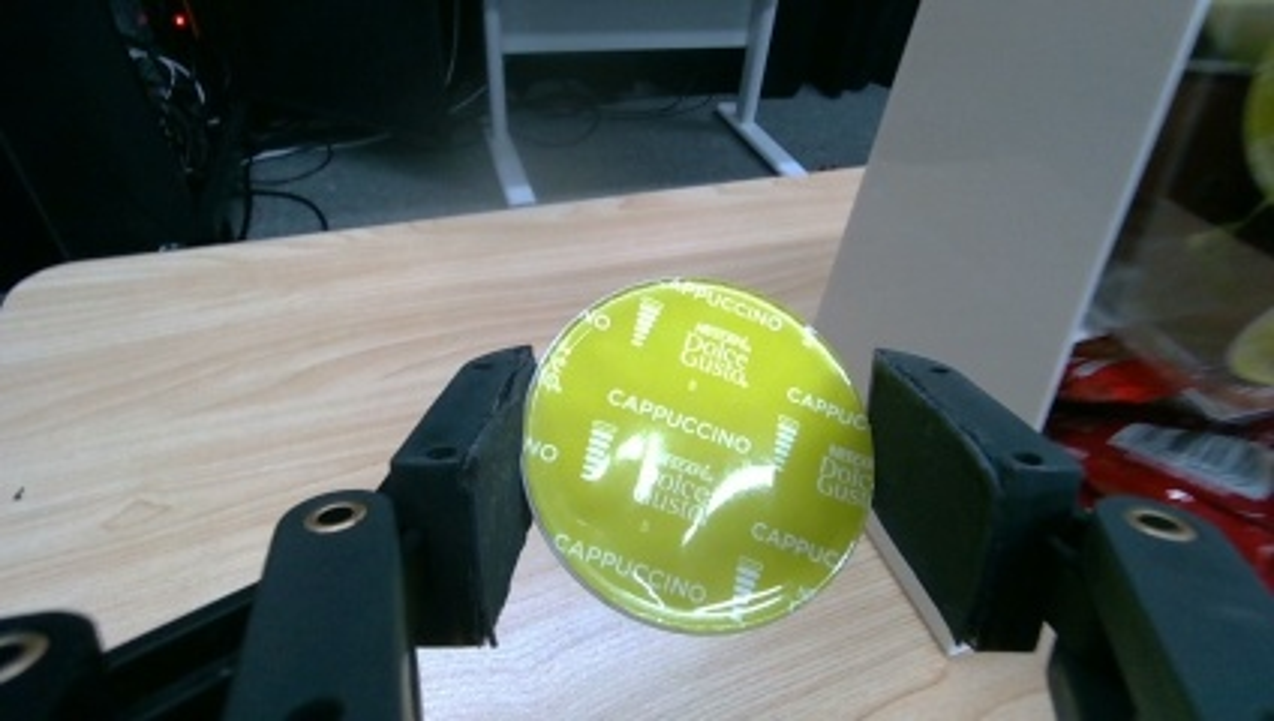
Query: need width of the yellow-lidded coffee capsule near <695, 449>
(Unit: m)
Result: Roughly 0.046 meters.
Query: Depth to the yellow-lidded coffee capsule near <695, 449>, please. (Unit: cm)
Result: About 8.1 centimeters from the camera.
